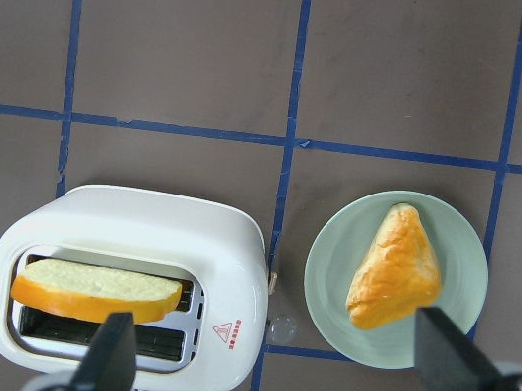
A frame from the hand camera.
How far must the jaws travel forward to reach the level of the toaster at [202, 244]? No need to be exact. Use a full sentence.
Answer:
Along where the gripper points, the separation between its tips and the toaster at [202, 244] is 20 centimetres.
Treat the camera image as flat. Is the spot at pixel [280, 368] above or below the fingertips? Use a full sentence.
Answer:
The spot at pixel [280, 368] appears below the fingertips in the camera image.
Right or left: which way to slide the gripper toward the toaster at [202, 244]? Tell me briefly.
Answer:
Measured against the claw, the toaster at [202, 244] lies left.
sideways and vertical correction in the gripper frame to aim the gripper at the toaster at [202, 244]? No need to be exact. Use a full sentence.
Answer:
The gripper should go 4 centimetres to the left and 3 centimetres down.
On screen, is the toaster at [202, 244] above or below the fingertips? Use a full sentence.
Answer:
In the image, the toaster at [202, 244] is above the fingertips.
